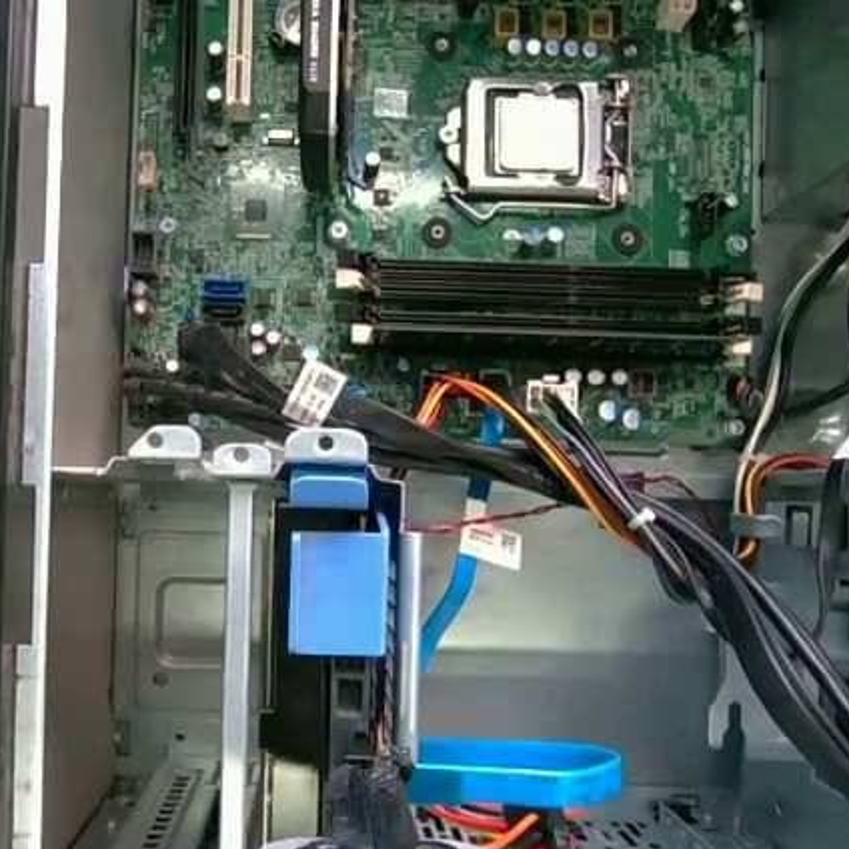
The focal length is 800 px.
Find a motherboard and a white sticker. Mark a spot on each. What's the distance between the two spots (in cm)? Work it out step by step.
Motherboard: at (403, 191), depth ≈ 30.9 cm
White sticker: at (497, 545), depth ≈ 26.8 cm
Gap in the image plane ≈ 13.8 cm
Depth gap = 30.9 − 26.8 = 4.1 cm
Straight-line distance = √(gap in the image plane² + depth gap²) = √(13.8² + 4.1²) = 14.4 cm
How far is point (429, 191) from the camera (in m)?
0.31
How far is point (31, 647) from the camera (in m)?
0.16
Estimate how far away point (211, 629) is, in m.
0.32
